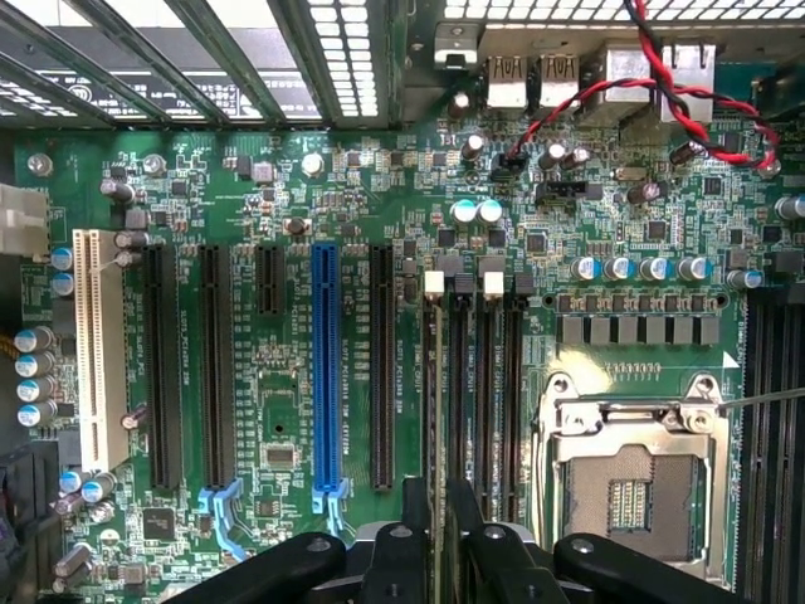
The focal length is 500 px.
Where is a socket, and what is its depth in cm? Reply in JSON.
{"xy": [629, 483], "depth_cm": 19.2}
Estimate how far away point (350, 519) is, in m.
0.193
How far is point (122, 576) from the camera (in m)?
0.193
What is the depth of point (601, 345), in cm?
19.0
